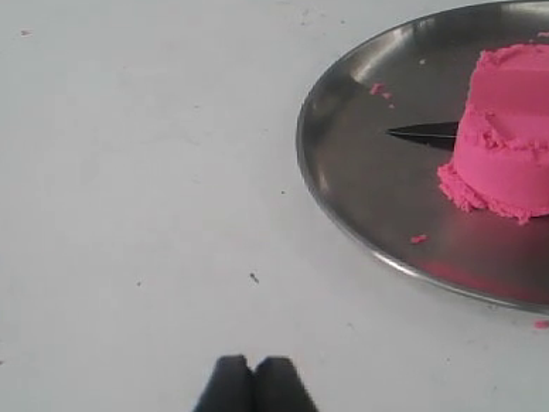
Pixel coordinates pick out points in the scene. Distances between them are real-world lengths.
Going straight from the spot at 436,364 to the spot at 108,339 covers 13.8 cm.
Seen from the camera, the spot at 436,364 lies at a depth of 27.1 cm.
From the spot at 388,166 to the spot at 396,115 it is 4.7 cm.
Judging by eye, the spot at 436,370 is 26.9 cm from the camera.
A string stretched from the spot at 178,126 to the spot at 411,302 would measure 19.9 cm.
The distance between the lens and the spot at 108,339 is 29.9 cm.
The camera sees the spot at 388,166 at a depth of 37.0 cm.
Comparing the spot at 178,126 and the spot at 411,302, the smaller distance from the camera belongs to the spot at 411,302.
